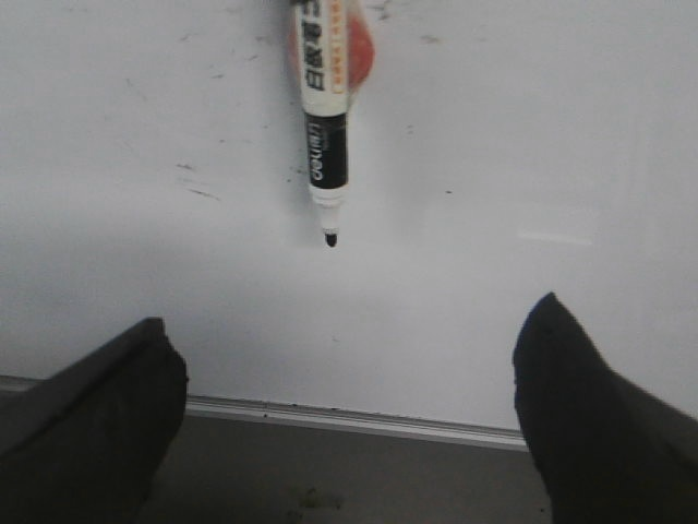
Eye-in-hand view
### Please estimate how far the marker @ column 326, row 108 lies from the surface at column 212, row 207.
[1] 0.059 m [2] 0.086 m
[2]

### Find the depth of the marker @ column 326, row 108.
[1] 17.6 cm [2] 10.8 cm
[1]

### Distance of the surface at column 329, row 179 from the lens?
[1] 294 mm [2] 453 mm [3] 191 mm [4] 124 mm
[3]

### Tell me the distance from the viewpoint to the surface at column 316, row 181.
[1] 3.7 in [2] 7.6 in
[2]

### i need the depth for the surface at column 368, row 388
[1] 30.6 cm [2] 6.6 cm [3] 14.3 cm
[1]

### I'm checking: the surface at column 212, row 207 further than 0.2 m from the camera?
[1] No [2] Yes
[2]

